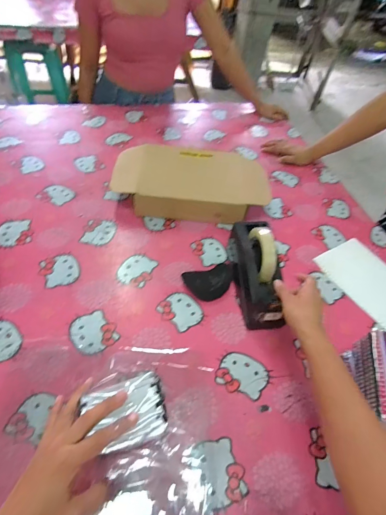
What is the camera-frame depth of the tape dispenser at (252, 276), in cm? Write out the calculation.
Edge pixels: (245, 221), (267, 329)
Actual span across the view ≈ 21.2 cm
Span in pixels = √((267 − 245)² + (329 − 221)²) = 110 px
Focal length ≈ 290 px
Distance = focal length × actual span ÷ span in pixels = 290 × 21.2 ÷ 110 = 55.9 cm
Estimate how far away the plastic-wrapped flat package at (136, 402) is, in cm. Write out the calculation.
Edge pixels: (77, 414), (163, 395)
Actual span across the view ≈ 10.2 cm
Span in pixels = √((163 − 77)² + (414 − 395)²) = 88 px
Distance = focal length × actual span ÷ span in pixels = 290 × 10.2 ÷ 88 = 33.6 cm
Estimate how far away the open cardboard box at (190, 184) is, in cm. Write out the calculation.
Edge pixels: (111, 177), (271, 192)
Actual span across the view ≈ 40.6 cm
Span in pixels = √((271 − 111)² + (192 − 177)²) = 161 px
Distance = focal length × actual span ÷ span in pixels = 290 × 40.6 ÷ 161 = 73.1 cm
